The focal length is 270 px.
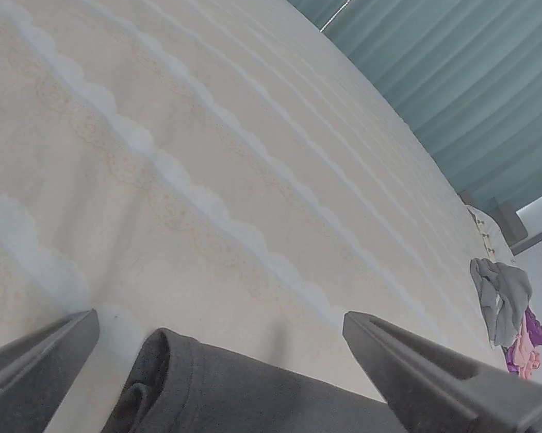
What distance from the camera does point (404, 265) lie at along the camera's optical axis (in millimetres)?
287

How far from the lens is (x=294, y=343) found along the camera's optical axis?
0.136 metres

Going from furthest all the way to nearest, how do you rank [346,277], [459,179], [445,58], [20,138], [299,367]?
[459,179] → [445,58] → [346,277] → [299,367] → [20,138]

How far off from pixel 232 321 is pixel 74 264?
0.071 meters

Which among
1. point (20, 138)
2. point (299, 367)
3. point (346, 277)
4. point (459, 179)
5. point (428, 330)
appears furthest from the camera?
point (459, 179)

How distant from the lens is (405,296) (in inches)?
10.04

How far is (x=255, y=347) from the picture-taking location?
0.120 m

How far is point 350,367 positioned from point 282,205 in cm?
11.4

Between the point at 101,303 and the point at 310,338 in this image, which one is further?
the point at 310,338

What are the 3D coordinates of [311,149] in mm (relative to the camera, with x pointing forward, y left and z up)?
(258, -41, 64)

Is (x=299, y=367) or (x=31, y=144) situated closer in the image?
(x=31, y=144)

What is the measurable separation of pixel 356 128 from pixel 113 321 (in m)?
0.424

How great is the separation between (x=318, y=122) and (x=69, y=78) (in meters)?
0.264

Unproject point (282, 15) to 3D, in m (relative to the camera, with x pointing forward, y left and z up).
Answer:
(0.607, -0.050, 0.534)

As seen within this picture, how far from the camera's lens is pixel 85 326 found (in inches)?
2.74

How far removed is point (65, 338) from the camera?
6.0cm

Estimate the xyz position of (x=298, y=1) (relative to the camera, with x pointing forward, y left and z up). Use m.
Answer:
(1.229, -0.198, 1.178)

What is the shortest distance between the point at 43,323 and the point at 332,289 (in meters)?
0.161

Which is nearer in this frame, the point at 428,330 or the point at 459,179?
the point at 428,330

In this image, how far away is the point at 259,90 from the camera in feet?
0.808

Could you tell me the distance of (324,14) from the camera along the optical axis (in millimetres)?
1243

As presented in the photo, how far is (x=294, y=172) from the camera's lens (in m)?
0.215

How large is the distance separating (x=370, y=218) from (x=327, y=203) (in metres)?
0.074
